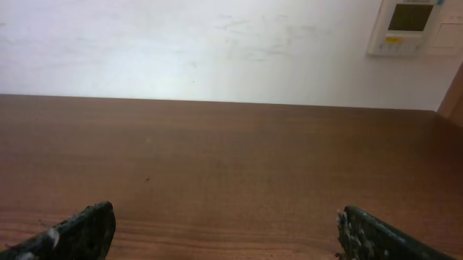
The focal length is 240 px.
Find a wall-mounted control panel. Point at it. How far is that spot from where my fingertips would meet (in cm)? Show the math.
Where the fingertips would meet: pixel (228, 215), depth ~ 9.5 cm
Wall-mounted control panel: pixel (401, 26), depth ~ 52.6 cm
Forward = object depth - fingertip depth = 52.6 - 9.5 = 43.1 cm
Right of the fingertips ~ 39.0 cm
Down from the fingertips ~ -26.8 cm
Distance = sqrt(forward**2 + right**2 + down**2) = sqrt(43.1**2 + 39.0**2 + (-26.8)**2) = 64.0 cm
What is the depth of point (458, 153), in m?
0.454
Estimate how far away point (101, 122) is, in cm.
50.6
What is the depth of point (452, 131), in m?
0.535
